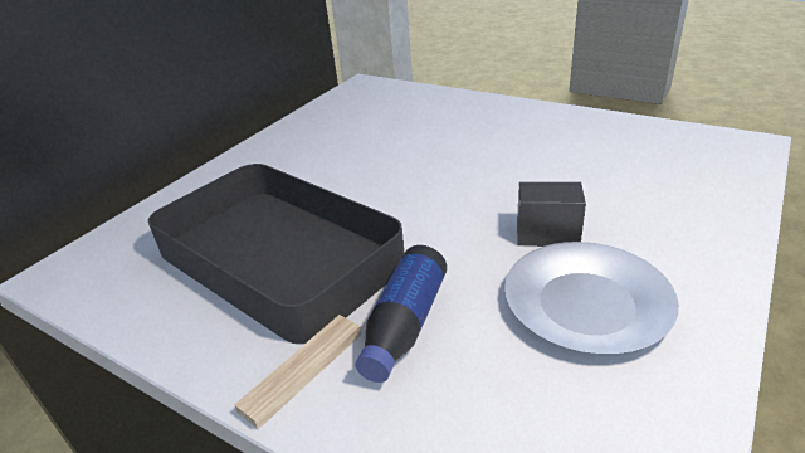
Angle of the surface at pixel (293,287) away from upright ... 90°
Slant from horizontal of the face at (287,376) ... 0°
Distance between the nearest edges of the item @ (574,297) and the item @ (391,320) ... 0.059 metres
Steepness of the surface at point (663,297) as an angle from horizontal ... 22°
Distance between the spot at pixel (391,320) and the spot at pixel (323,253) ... 0.180 metres
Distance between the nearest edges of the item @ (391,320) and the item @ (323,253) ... 0.009 metres
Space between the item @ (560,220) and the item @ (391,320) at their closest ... 0.099 metres
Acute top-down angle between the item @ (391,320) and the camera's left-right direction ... 70°
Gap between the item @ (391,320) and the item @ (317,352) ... 0.014 metres
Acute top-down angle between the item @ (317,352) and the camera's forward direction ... 41°
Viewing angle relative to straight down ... 55°
